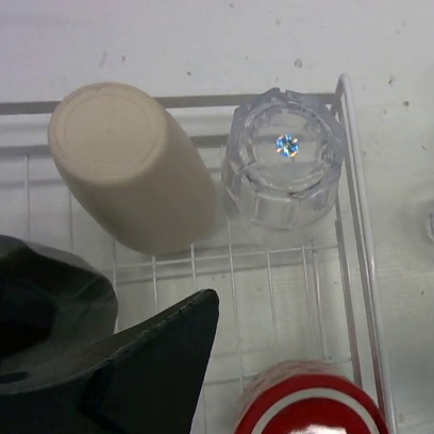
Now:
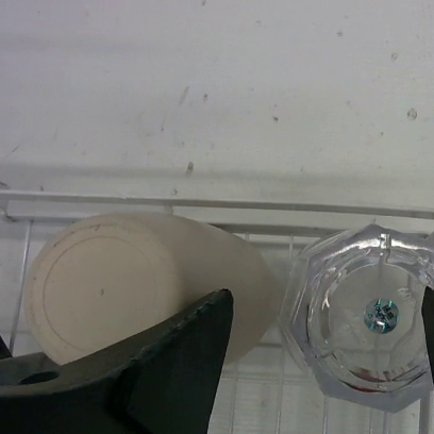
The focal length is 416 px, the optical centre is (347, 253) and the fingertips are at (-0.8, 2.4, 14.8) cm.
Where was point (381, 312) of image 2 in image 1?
[287, 143]
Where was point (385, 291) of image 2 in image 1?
[288, 133]
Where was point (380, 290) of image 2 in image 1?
[284, 133]
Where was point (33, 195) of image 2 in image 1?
out of view
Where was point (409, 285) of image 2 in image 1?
[304, 127]
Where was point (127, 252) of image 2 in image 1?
[124, 104]
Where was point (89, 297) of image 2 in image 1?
[99, 135]
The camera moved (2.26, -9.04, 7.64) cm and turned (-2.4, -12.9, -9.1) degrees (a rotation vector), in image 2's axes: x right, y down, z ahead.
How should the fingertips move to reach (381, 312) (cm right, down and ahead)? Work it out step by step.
In image 1: (287, 143)
Lens distortion: small
Without the rotation = (287, 143) rotated by (2.4, 12.9, 9.1) degrees = (400, 124)
Shift in y = 124 - 312 = -188 px
Pixels from centre = 124 - 253 = -129 px
Depth = (focal length * move down - pixels from centre * move ahead) / shift = (416 * (-9.04) - (-129) * 7.64) / (-188) = (-3760.64 - (-985.56)) / (-188) = -2775.08 / (-188) = 14.8 cm
Right of the camera = (x - centre x) * depth / focal length = (381 - 347) * 14.8 / 416 = 1.2 cm
Down from the camera = (y - centre y) * depth / focal length = (312 - 253) * 14.8 / 416 = 2.1 cm
Offset = (right, down, depth) - fingertips = (1.2, 2.1, 14.8) - (-0.8, 2.4, 14.8) = (2.0, -0.3, 0.0) cm
Between the fingers? maybe
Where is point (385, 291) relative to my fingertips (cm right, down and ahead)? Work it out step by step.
In image 1: (288, 133)
Lens distortion: small
Without the rotation = (288, 133) rotated by (2.4, 12.9, 9.1) degrees = (403, 114)
Shift in y = 114 - 291 = -177 px
Pixels from centre = 114 - 253 = -139 px
Depth = (focal length * move down - pixels from centre * move ahead) / shift = (416 * (-9.04) - (-139) * 7.64) / (-177) = (-3760.64 - (-1061.96)) / (-177) = -2698.68 / (-177) = 15.2 cm
Right of the camera = (x - centre x) * depth / focal length = (385 - 347) * 15.2 / 416 = 1.4 cm
Down from the camera = (y - centre y) * depth / focal length = (291 - 253) * 15.2 / 416 = 1.4 cm
Offset = (right, down, depth) - fingertips = (1.4, 1.4, 15.2) - (-0.8, 2.4, 14.8) = (2.2, -1.0, 0.4) cm
Between the fingers? maybe
